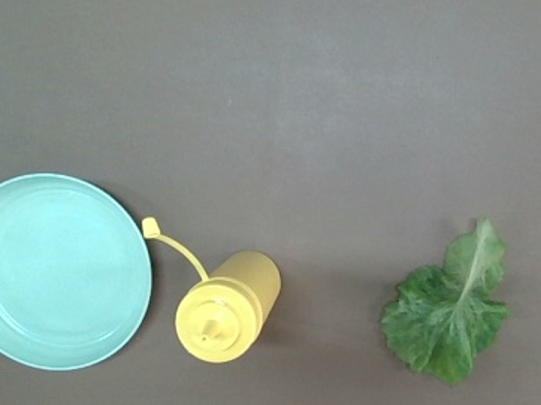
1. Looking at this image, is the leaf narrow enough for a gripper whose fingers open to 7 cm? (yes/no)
no
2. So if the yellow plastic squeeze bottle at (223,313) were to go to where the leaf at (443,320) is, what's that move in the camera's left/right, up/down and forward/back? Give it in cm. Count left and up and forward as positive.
[-18.7, -2.5, 15.8]
